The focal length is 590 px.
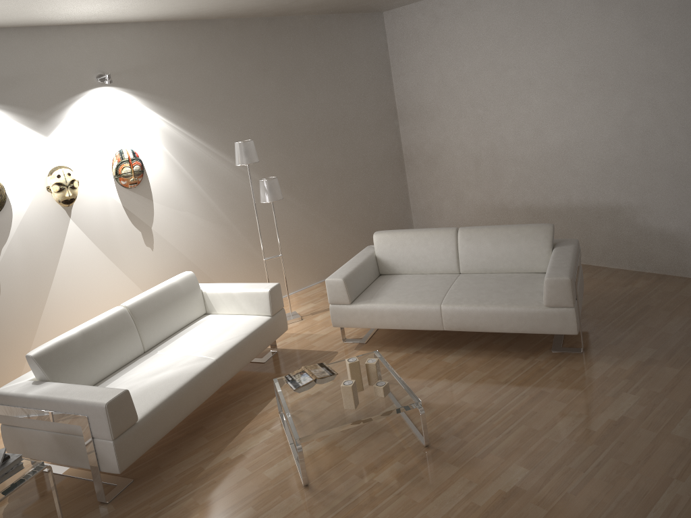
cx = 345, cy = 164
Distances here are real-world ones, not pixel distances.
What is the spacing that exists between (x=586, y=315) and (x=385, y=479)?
7.42 ft

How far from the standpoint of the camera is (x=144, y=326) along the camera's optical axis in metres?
4.10

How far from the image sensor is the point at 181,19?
17.2 feet

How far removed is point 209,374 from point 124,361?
0.62m

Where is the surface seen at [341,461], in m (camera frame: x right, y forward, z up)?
(-0.02, 3.18, -1.59)

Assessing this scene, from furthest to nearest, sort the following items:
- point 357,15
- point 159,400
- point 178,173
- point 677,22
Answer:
1. point 357,15
2. point 178,173
3. point 677,22
4. point 159,400

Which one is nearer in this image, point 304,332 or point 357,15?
point 304,332

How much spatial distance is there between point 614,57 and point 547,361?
2.65 m

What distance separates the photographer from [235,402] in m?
3.99

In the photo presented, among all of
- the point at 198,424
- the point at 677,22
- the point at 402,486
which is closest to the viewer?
the point at 402,486

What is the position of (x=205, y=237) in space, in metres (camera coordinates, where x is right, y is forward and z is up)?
(-1.29, 5.43, -0.67)

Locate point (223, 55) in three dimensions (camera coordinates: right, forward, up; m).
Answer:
(-1.15, 5.56, 1.03)

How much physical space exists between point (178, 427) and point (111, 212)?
190 cm

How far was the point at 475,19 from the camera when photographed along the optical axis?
5.98m

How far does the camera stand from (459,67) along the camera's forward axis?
246 inches

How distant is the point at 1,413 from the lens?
132 inches

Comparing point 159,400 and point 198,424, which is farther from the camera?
point 198,424

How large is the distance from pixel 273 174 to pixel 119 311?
89.4 inches

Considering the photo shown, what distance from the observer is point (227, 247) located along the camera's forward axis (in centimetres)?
558

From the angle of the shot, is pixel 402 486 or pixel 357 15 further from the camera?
pixel 357 15

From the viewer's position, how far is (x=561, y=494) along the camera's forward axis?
2687 mm

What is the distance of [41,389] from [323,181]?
354 centimetres

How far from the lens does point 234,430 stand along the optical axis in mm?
3640
